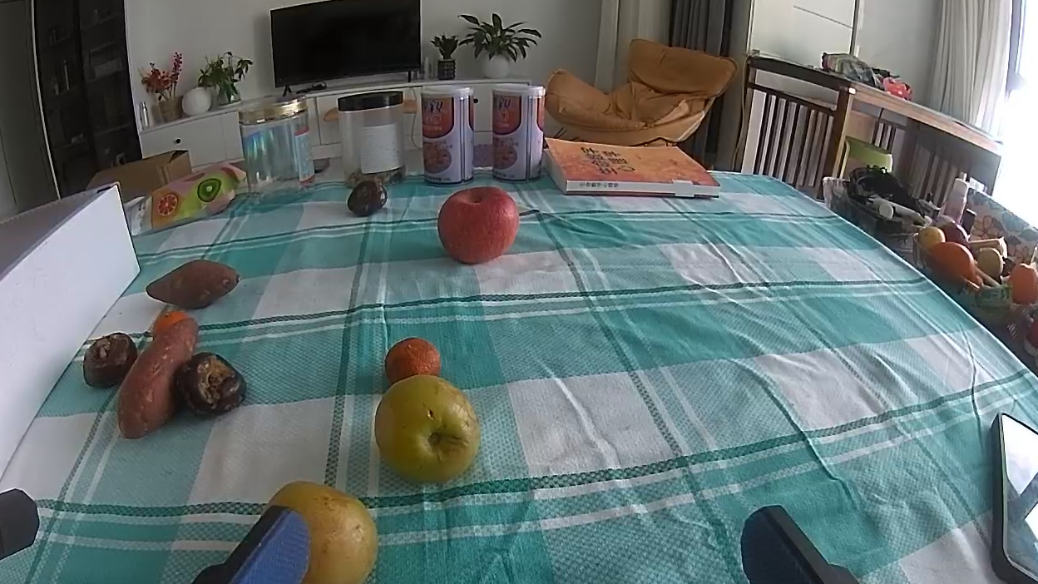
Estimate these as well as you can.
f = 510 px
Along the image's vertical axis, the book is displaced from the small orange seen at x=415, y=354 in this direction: up.
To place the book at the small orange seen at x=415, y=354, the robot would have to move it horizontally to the left in the image.
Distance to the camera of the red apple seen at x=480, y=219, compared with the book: closer.
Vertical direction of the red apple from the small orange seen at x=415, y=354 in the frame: up
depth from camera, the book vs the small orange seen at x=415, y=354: farther
